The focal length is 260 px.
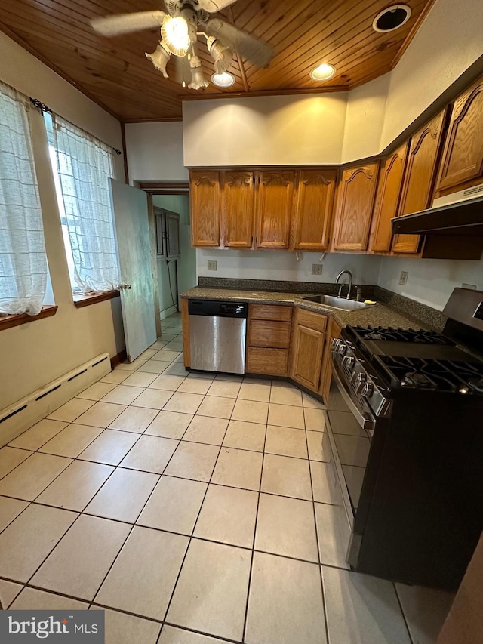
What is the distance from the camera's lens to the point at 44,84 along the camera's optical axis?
199cm

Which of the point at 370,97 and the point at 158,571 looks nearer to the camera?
the point at 158,571

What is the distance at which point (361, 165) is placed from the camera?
225 cm

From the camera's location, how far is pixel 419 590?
3.66ft

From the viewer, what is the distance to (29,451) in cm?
174

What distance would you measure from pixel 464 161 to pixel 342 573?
1.95 metres

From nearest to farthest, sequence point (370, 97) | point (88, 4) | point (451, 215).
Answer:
point (451, 215)
point (88, 4)
point (370, 97)

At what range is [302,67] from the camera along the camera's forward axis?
6.47ft

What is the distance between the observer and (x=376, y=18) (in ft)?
4.91

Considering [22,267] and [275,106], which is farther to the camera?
[275,106]

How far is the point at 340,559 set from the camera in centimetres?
121

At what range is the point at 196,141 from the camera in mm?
2490

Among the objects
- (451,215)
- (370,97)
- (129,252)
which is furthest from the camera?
(129,252)

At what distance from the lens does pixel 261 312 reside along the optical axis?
2541mm

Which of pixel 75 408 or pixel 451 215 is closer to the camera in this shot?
pixel 451 215

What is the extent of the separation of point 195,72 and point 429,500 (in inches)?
94.4

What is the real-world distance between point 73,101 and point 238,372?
2899mm

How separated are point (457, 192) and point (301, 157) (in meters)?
1.57

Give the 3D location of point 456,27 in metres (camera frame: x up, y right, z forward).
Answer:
(1.35, 0.99, 1.19)

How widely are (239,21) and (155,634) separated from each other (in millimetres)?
3018

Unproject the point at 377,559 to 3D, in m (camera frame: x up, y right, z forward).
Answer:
(-0.96, 0.55, 1.05)

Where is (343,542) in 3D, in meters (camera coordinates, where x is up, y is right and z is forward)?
(-1.08, 0.50, 1.27)

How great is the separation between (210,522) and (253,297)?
5.81 ft
